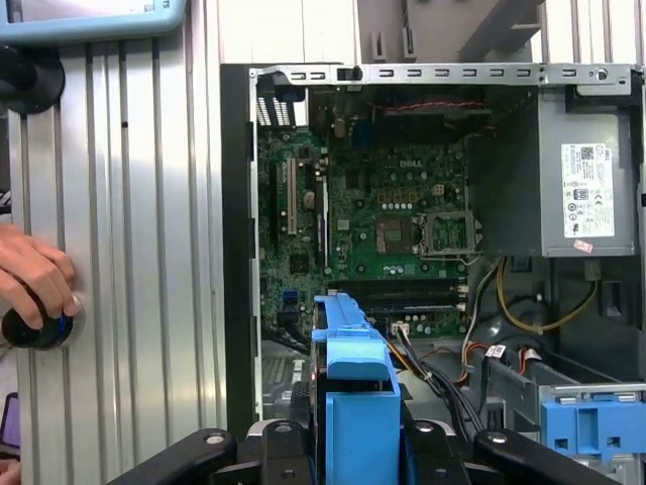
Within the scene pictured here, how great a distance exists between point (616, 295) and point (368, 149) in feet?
0.918

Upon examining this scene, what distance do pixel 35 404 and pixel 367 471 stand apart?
20.59 inches

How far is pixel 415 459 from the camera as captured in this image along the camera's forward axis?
3.89 inches

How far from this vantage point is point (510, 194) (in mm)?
379

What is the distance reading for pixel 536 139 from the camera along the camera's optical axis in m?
0.333

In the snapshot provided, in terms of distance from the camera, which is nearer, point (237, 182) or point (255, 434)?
point (255, 434)

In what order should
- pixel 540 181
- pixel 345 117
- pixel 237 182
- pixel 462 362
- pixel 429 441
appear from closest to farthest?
pixel 429 441
pixel 237 182
pixel 540 181
pixel 345 117
pixel 462 362

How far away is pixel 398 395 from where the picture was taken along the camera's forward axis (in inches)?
4.48

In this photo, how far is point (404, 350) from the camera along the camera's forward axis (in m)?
0.426

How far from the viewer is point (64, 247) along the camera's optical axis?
0.480m

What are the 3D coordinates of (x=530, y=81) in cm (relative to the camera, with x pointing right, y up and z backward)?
(16.7, 13.2, -31.6)

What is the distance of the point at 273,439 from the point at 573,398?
31.4 centimetres

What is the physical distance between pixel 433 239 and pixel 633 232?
18.8cm

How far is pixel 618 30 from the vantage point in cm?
49.7

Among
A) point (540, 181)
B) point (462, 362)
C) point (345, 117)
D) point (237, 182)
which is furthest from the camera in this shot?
point (462, 362)

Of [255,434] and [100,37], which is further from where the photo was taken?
[100,37]

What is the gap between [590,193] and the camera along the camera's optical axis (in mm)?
329

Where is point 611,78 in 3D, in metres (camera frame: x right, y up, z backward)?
(0.233, 0.135, -0.317)

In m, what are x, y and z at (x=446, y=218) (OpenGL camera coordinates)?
(0.146, 0.033, -0.465)

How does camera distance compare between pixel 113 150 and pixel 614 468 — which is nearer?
pixel 614 468

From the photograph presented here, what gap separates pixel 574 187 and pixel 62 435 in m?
0.606

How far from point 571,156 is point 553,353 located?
8.91 inches

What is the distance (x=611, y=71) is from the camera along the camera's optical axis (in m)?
0.317
